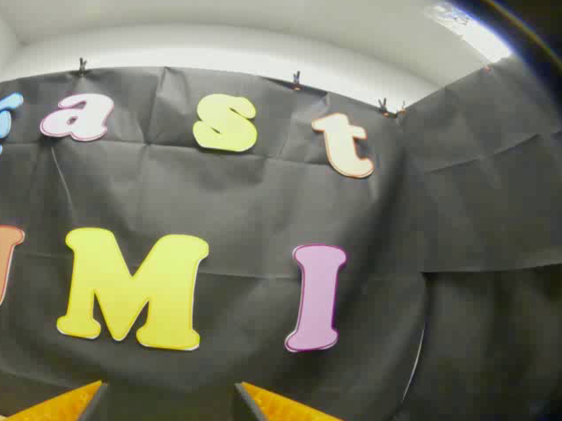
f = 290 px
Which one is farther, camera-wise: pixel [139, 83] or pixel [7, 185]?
Pixel [139, 83].
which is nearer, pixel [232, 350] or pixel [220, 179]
Pixel [232, 350].
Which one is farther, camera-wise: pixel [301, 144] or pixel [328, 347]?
Pixel [301, 144].
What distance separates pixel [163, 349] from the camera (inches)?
20.7 inches.
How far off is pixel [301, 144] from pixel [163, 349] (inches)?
32.0 inches.
